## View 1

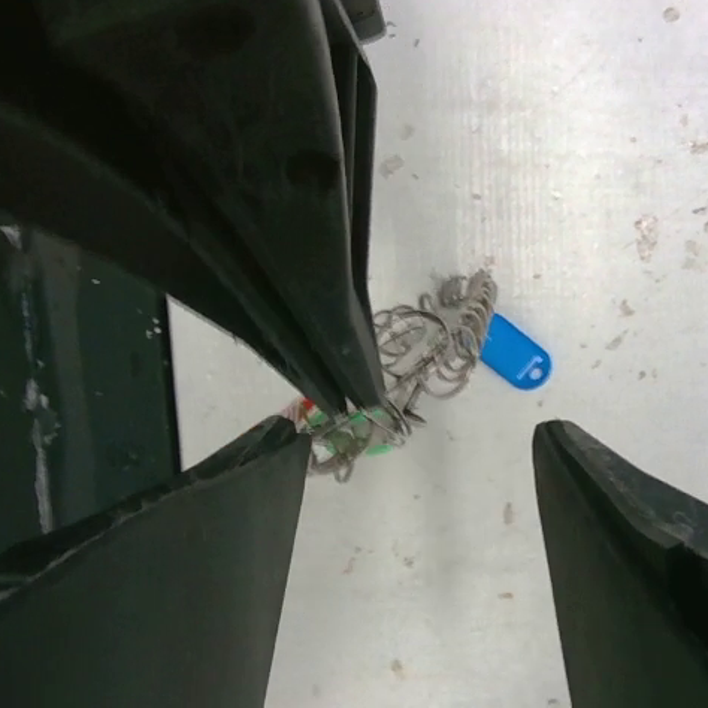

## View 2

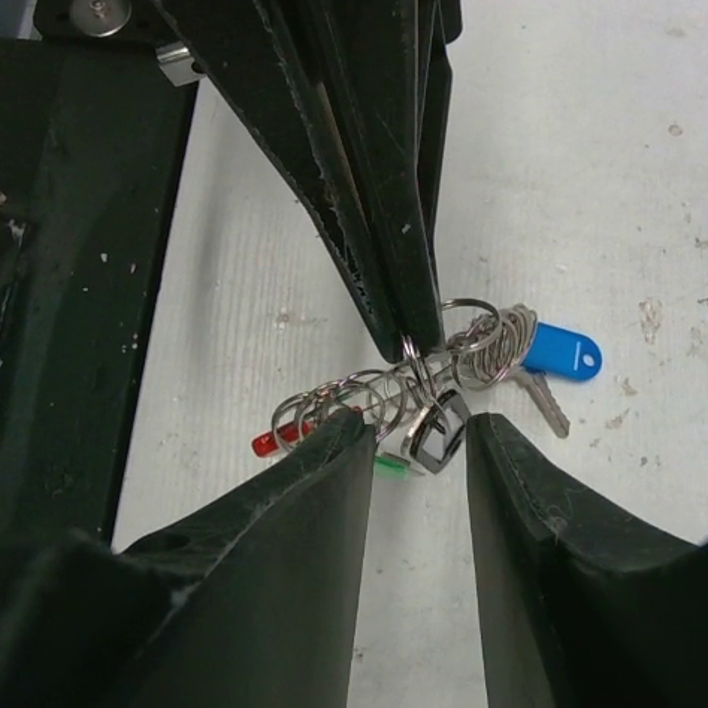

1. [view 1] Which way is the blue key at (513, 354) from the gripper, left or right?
Right.
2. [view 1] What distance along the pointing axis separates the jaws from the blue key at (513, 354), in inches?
4.2 inches.
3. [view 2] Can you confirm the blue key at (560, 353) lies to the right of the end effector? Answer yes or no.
Yes.
